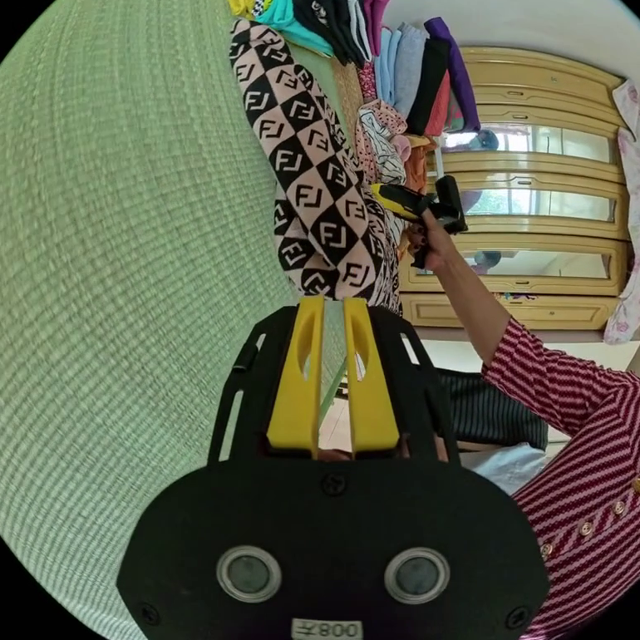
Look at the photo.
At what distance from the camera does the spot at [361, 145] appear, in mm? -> 530 millimetres
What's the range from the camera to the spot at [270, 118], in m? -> 0.185 metres
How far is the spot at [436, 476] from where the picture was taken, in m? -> 0.047 metres
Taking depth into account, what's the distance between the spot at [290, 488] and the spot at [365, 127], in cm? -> 78.1 centimetres
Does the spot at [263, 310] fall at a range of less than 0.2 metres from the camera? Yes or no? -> No
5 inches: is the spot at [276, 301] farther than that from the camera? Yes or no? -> Yes
